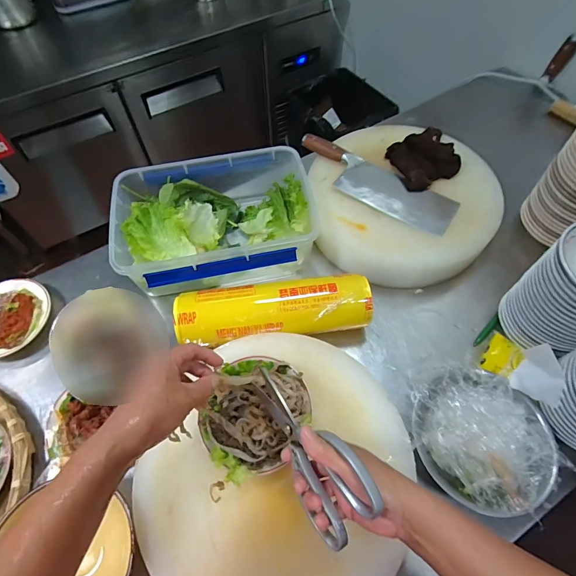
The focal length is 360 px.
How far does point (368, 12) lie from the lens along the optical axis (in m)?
1.14

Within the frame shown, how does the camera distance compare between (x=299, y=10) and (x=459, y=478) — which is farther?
(x=299, y=10)

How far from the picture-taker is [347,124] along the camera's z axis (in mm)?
1453

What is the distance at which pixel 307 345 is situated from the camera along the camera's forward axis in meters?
0.55

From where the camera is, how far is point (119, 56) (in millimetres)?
1209

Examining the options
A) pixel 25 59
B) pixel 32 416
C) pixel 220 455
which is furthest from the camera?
pixel 25 59

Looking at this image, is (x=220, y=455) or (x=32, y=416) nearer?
(x=220, y=455)

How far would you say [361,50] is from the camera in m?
1.24

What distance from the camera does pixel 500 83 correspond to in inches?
33.83

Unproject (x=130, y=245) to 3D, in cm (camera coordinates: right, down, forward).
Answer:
(-26.9, -7.2, 62.0)

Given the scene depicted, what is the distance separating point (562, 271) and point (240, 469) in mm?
459

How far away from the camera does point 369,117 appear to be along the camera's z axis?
53.51 inches

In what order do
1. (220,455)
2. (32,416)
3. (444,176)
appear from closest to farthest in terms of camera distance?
(220,455) → (32,416) → (444,176)

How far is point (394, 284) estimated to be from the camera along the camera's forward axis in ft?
2.14

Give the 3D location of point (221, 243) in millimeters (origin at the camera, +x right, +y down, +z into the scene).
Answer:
(-130, -88, 713)

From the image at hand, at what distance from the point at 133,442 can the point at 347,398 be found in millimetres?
301

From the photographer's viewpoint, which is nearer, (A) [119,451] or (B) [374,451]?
(A) [119,451]

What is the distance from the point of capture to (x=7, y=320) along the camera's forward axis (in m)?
0.61

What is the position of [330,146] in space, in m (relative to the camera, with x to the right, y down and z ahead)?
(0.081, -0.271, 0.691)

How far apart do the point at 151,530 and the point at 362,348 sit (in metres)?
0.39

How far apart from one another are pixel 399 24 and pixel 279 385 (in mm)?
1155

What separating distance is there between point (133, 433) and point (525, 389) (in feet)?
1.66

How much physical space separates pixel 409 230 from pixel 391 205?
0.187 ft
